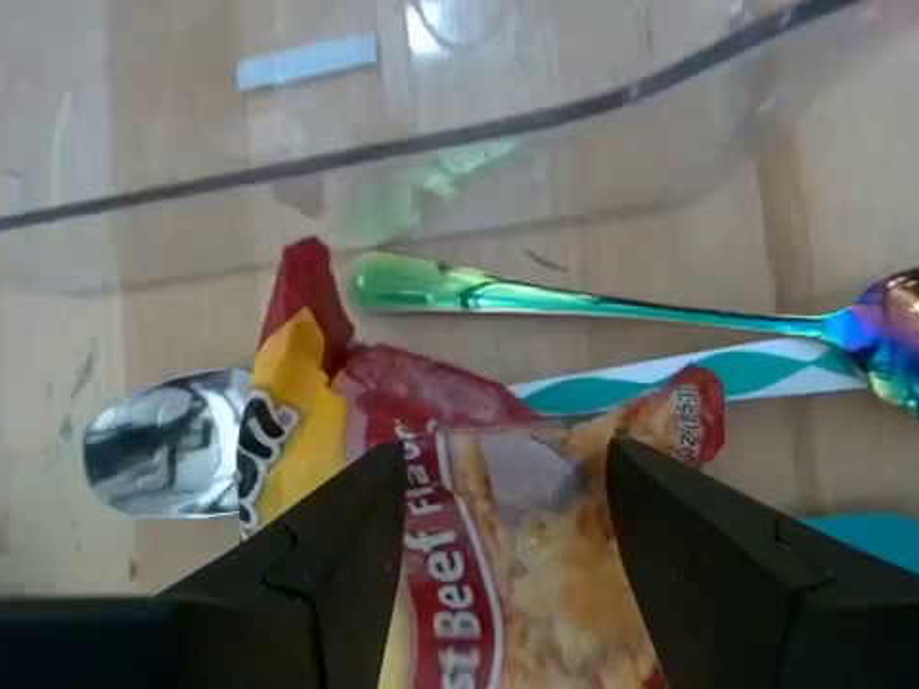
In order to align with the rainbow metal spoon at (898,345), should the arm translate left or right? Pretty sure it's right.
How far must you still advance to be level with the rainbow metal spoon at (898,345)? Close to 3.3 centimetres.
